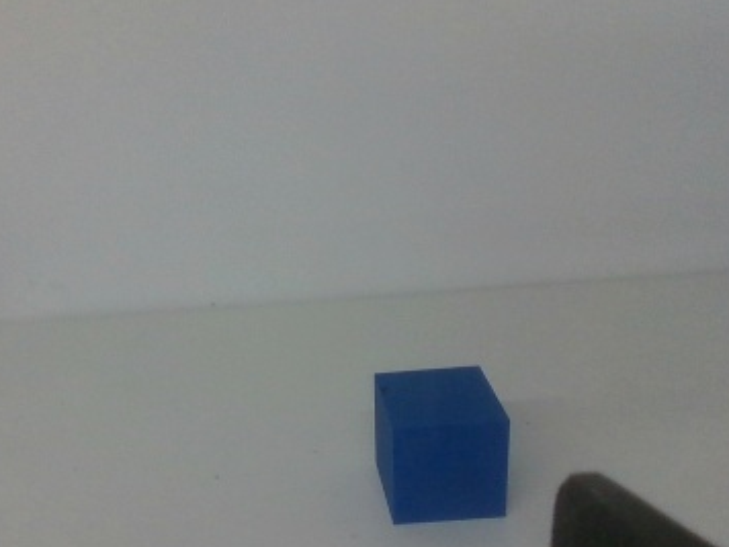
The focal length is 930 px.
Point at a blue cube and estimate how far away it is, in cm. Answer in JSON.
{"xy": [441, 416], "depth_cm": 40.9}
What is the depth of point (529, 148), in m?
0.62
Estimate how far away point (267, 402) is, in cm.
53.7
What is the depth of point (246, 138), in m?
0.61
